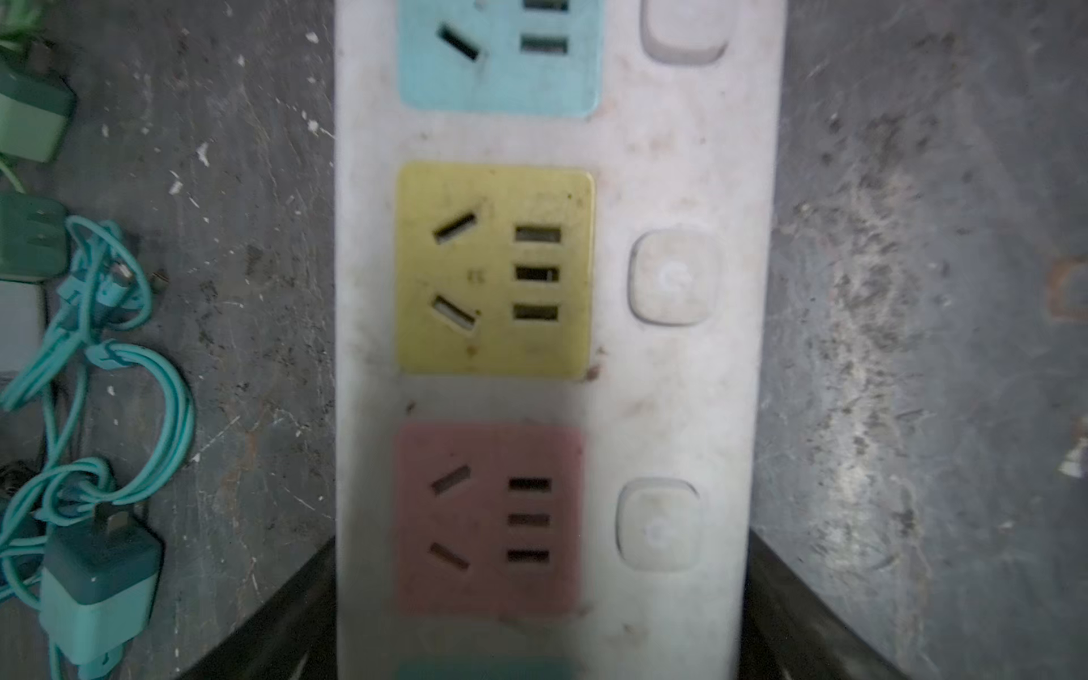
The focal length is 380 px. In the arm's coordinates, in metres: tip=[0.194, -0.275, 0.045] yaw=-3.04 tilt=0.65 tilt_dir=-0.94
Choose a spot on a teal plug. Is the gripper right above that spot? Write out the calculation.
Teal plug: pixel (100, 582)
Spot straight below the gripper: (574, 499)
Error right in the image ~ -0.209 m
Error up in the image ~ -0.049 m
Image right, in the arm's axes = (cos(yaw), sin(yaw)) = (cos(-3.04), sin(-3.04)) = (-0.995, -0.101)
Image up, in the arm's axes = (-sin(yaw), cos(yaw)) = (0.101, -0.995)
Move = error right * image right + error up * image up = -0.209 * (-0.995, -0.101) + (-0.049) * (0.101, -0.995) = (0.203, 0.070) m
Target = tip + move = (0.194, -0.275) + (0.203, 0.070) = (0.397, -0.205) m
Distance to move = sqrt(0.203**2 + 0.070**2) = 0.215 m
Lined up (within 0.02 m)? 0.215 >= 0.02, so no
